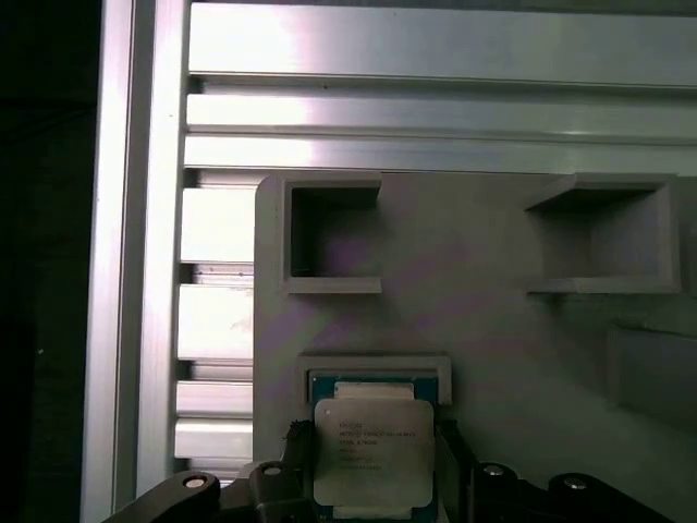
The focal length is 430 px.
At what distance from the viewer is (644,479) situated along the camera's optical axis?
0.169 m

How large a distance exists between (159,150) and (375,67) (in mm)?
97

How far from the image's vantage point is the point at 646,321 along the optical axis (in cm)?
17.1

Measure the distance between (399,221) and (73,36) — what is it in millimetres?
1201

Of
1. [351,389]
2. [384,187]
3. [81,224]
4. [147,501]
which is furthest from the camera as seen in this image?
[81,224]

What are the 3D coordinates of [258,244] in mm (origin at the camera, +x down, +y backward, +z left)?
(-9, -174, 36)

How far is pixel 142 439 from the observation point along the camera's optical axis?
175 mm

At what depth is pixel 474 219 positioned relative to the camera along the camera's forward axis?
17.2cm

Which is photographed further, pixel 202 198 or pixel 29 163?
pixel 29 163

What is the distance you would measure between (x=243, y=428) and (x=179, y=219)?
0.090 metres

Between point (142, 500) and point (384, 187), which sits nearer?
point (142, 500)

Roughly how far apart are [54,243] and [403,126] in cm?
108.9

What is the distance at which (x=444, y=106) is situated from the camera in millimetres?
181

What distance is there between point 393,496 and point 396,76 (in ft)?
0.535

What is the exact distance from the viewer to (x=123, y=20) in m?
0.179

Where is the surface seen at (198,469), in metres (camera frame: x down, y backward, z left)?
(0.083, -0.176, 0.061)

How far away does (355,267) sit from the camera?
0.172 meters

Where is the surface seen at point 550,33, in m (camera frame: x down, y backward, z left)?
(-0.100, -0.181, -0.086)

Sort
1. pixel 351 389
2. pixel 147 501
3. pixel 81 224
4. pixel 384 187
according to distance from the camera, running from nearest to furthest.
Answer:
pixel 147 501
pixel 351 389
pixel 384 187
pixel 81 224

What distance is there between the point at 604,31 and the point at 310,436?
0.666ft

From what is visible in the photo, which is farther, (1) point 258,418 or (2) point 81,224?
(2) point 81,224

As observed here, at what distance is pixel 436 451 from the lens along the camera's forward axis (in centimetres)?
14.7

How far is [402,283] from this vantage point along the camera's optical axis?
172 millimetres
